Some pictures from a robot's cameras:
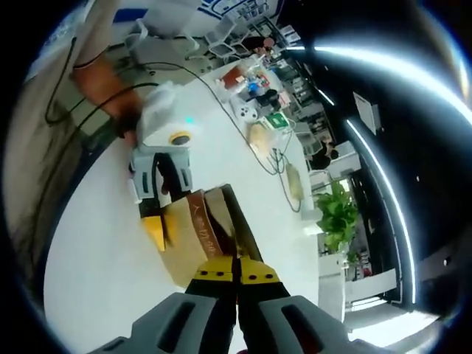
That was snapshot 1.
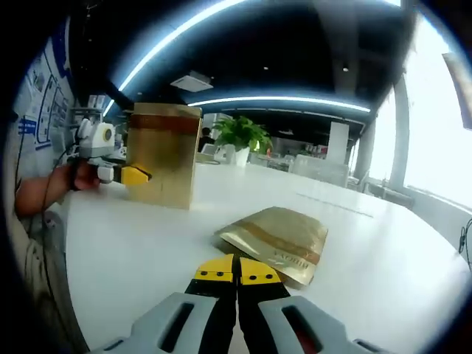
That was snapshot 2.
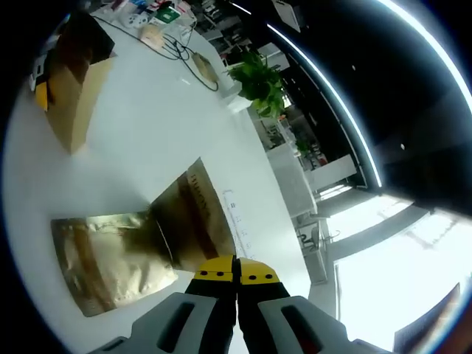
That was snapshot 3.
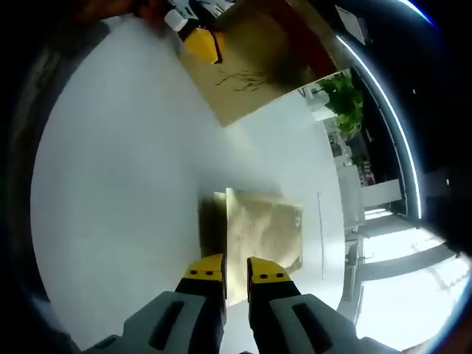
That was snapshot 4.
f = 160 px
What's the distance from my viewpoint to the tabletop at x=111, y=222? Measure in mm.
80 millimetres
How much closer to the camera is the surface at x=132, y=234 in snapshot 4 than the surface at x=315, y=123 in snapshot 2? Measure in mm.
4829 millimetres
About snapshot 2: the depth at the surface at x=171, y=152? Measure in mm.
223 millimetres
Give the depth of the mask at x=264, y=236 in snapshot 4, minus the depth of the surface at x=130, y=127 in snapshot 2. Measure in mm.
-34 millimetres
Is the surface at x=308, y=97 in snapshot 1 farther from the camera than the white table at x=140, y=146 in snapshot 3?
yes
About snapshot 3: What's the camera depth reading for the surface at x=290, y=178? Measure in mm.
1055 millimetres
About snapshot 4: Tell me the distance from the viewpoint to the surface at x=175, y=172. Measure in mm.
131 millimetres
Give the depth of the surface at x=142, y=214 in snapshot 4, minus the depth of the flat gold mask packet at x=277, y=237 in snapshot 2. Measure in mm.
-81 millimetres
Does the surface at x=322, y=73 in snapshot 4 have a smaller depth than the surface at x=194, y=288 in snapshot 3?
no
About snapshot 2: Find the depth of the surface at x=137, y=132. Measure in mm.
204 millimetres
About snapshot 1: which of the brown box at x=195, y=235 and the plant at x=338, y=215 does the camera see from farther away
the plant
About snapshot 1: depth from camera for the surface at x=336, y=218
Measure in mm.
637 millimetres
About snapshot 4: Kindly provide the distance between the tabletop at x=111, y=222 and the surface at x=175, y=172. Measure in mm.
72 millimetres
